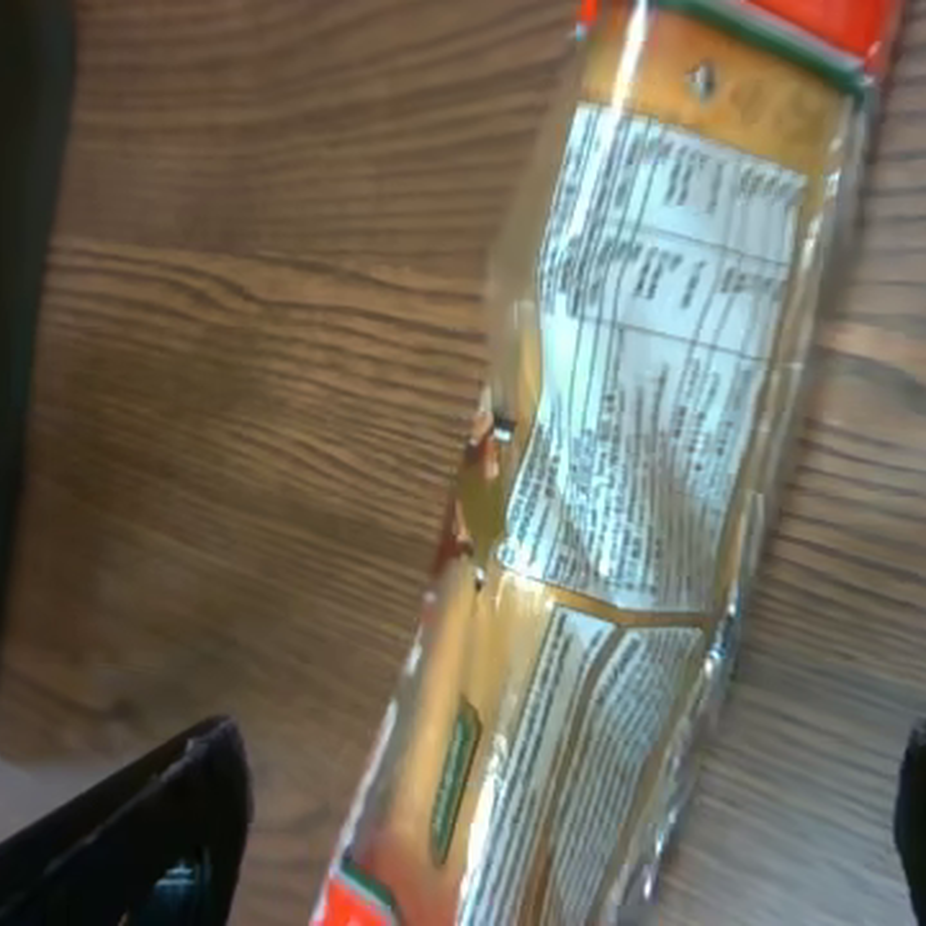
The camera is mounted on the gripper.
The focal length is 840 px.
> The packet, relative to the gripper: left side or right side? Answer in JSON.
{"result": "right"}
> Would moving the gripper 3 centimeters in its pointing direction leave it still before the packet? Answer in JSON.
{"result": true}
